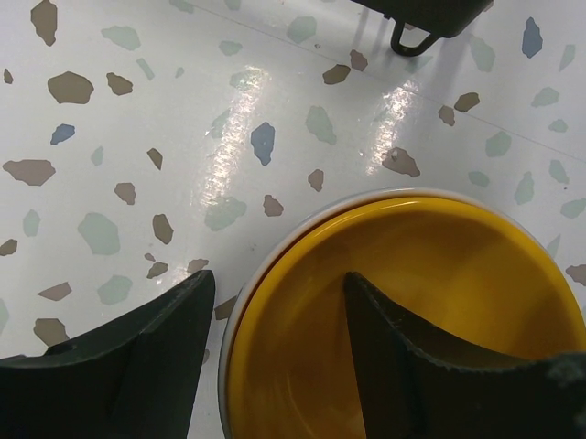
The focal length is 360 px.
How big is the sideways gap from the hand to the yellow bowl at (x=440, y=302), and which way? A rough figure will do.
right by 71 millimetres

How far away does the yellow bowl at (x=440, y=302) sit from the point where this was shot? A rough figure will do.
~157 millimetres

